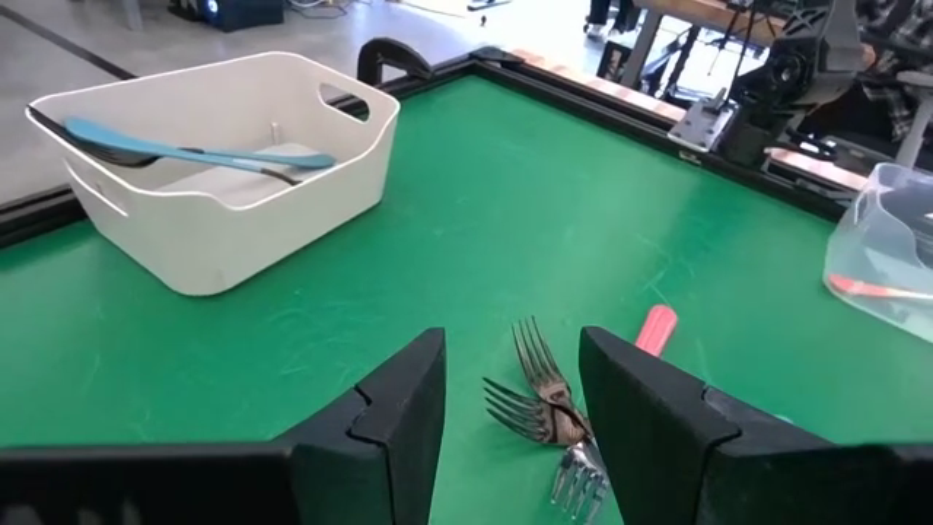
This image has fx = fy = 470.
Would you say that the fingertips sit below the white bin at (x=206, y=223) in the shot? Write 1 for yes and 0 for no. 1
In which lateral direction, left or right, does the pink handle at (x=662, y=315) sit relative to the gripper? Right
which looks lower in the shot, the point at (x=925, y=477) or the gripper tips The point at (x=925, y=477)
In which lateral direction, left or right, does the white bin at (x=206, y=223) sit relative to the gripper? Left
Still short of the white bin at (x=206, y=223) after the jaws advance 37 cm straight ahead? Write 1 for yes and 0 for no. 0
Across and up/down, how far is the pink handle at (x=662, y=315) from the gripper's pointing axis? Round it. 13 cm right, 9 cm down
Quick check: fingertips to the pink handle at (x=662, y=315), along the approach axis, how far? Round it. Roughly 21 cm
